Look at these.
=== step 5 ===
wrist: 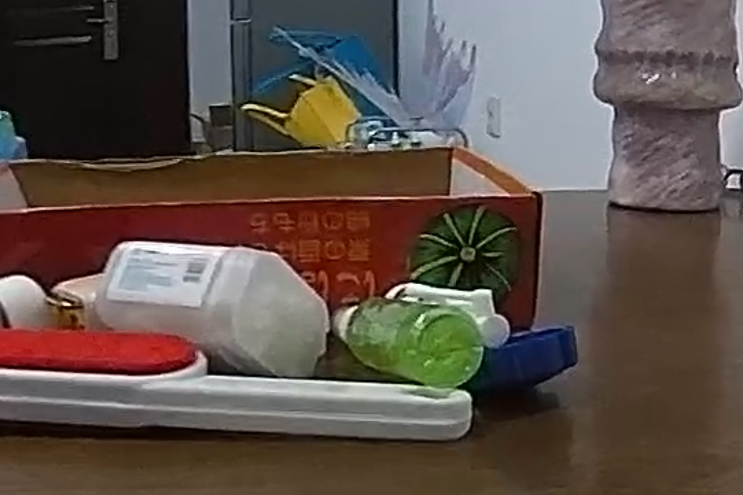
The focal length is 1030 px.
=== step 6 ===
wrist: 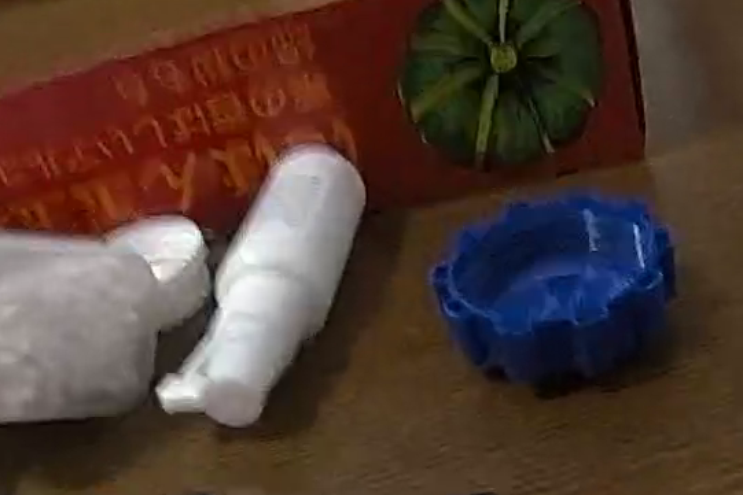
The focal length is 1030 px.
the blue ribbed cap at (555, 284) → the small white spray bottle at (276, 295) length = 0.066 m
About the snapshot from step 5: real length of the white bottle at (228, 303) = 0.103 m
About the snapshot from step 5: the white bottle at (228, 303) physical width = 0.044 m
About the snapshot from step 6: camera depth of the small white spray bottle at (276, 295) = 0.242 m
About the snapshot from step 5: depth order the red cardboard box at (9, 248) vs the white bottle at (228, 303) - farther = the red cardboard box
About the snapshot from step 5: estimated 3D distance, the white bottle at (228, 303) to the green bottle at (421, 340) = 0.077 m
